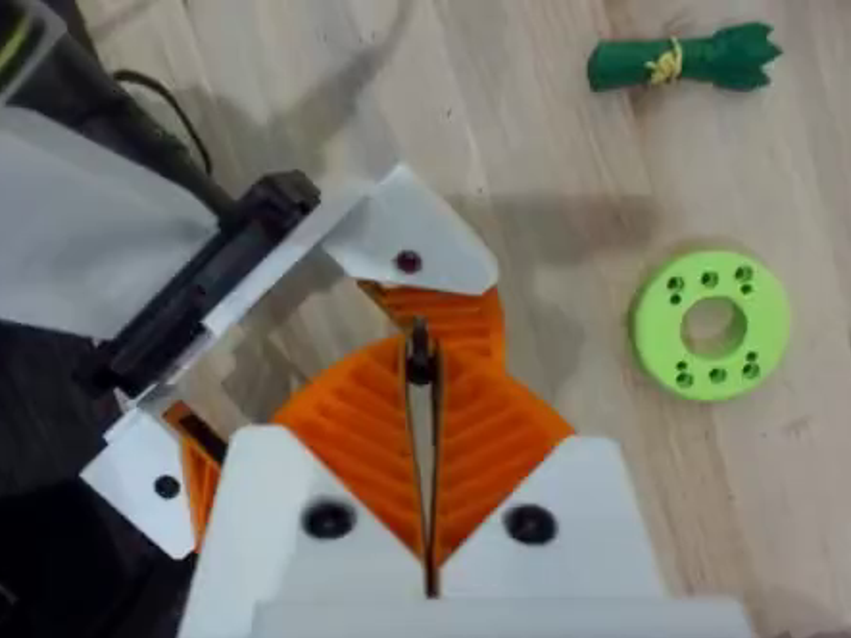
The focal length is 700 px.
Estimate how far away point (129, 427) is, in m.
0.270
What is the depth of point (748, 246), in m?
0.421
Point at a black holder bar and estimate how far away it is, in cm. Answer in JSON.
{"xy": [206, 289], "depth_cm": 23.8}
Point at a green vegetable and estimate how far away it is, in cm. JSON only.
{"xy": [684, 56], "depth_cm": 38.2}
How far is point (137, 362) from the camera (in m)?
0.251
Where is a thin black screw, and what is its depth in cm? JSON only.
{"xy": [419, 346], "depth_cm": 18.4}
